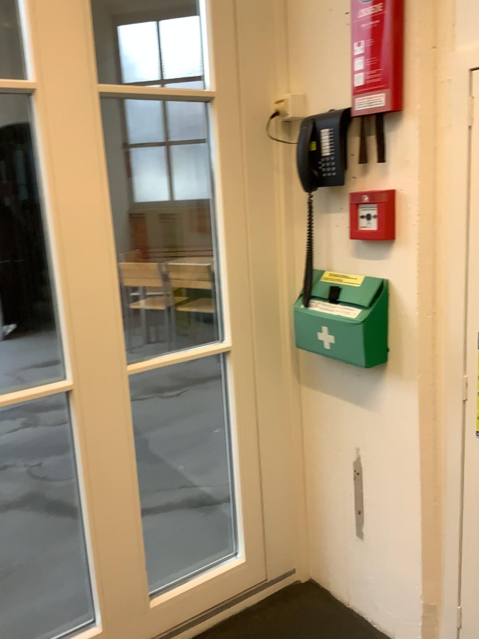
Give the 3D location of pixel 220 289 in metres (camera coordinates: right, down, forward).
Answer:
(-0.06, -0.09, 1.84)

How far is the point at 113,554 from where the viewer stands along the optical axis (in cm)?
176

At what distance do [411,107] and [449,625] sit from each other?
4.72 ft

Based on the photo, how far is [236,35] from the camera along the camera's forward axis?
1.72 m

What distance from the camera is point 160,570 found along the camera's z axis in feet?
7.37

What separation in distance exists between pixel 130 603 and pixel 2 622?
55 cm

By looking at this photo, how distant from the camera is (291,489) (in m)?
2.10

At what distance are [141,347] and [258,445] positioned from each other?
1.15 meters

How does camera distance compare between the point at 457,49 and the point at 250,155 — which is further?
the point at 250,155

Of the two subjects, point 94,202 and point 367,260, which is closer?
point 94,202

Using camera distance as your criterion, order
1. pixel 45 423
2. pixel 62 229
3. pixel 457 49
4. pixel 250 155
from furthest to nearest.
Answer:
pixel 45 423, pixel 250 155, pixel 62 229, pixel 457 49

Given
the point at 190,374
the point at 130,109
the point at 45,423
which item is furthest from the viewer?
the point at 45,423

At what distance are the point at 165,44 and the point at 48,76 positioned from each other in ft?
3.62

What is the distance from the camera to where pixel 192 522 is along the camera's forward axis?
2.62m

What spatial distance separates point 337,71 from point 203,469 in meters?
1.96

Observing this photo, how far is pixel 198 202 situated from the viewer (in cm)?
229

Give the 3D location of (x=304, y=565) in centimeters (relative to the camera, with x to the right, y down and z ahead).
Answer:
(24, 90, 216)

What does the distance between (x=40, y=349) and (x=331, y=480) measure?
2819 millimetres

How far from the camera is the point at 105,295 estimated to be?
1.63 meters

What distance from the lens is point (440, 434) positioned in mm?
1588

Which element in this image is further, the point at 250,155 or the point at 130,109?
the point at 130,109

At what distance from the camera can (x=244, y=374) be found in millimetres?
1954

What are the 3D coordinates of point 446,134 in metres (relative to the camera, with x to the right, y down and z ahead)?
(0.51, -0.45, 1.42)
